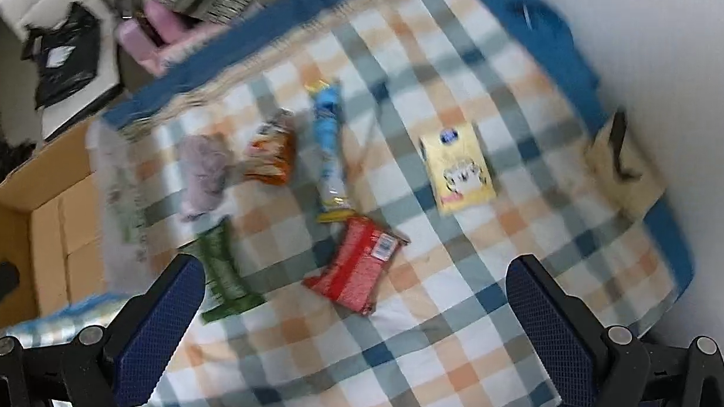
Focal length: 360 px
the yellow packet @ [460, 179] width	6.5 cm.
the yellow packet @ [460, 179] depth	38.0 cm.
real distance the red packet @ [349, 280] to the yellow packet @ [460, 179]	16.1 cm.
